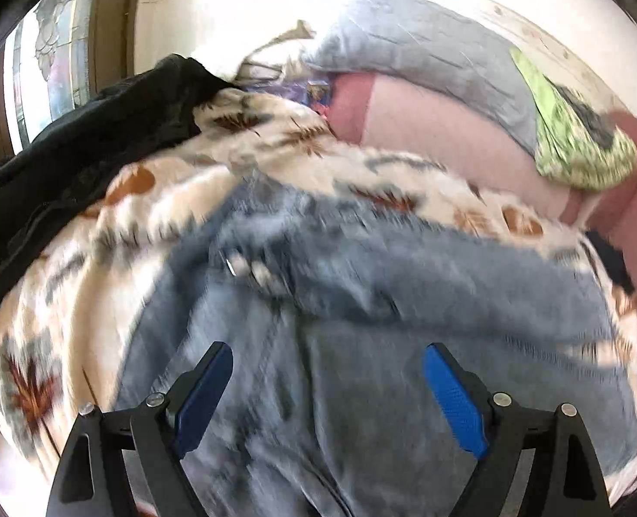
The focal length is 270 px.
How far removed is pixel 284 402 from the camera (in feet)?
0.447

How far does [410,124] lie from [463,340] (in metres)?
0.505

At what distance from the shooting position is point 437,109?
1.638 feet

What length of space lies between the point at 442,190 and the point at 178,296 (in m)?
0.438

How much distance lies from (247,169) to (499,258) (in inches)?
14.23

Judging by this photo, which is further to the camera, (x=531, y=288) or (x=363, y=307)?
(x=531, y=288)

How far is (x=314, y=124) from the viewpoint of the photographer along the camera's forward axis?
53.8 cm

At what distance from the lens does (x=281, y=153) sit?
39.0 cm

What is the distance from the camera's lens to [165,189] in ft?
0.978

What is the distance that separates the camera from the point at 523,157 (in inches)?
18.91

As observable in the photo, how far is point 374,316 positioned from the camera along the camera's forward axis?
7.88 inches

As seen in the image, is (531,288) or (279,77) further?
(279,77)

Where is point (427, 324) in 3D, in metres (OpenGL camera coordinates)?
(0.092, -0.055, -0.206)

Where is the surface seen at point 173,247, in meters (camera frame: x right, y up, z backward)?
(-0.136, 0.012, -0.222)

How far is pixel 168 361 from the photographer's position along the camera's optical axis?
0.148 metres

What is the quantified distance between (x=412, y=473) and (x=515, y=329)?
17.7 cm

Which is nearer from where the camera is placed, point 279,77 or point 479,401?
point 479,401
